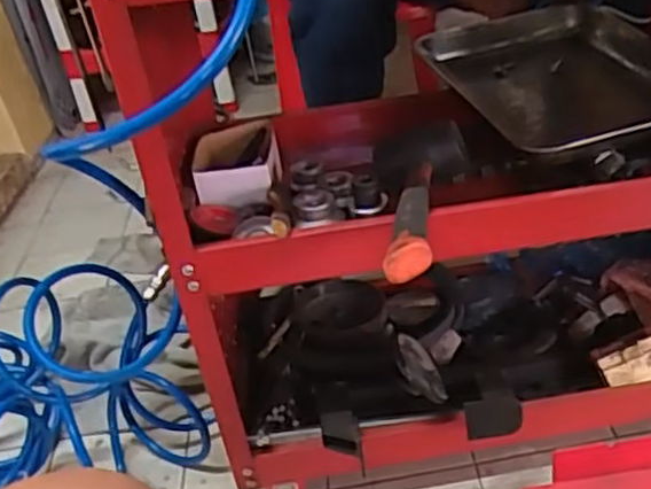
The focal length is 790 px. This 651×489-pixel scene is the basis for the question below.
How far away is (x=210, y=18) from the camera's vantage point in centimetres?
216.6

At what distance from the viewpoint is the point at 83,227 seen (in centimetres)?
183.8

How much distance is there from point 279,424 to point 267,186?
0.972 ft

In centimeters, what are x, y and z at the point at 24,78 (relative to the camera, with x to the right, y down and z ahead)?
(-77.3, -42.7, 222.9)

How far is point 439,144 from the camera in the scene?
37.06 inches

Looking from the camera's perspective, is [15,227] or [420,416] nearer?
[420,416]

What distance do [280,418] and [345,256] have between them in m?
0.278

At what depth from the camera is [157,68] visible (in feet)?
4.500

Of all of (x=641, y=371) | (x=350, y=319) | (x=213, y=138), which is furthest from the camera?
(x=350, y=319)

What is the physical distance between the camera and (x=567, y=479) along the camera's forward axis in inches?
23.62

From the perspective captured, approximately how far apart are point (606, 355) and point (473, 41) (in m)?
0.495

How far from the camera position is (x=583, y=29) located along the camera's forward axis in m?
1.158

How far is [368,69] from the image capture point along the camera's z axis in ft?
4.521

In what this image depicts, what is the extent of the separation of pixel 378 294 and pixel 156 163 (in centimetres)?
50.4

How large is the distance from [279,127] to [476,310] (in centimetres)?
39.5

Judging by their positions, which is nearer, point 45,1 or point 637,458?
point 637,458

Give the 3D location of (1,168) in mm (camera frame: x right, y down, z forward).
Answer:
(-758, -176, 2020)

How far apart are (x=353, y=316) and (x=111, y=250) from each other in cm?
75.3

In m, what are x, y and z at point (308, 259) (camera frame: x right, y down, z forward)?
(-0.015, 0.016, 0.824)

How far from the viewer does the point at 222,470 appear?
1119 mm

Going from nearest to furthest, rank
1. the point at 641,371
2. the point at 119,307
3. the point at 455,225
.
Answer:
the point at 455,225 → the point at 641,371 → the point at 119,307

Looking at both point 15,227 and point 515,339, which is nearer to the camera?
point 515,339

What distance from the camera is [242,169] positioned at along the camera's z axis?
0.927m
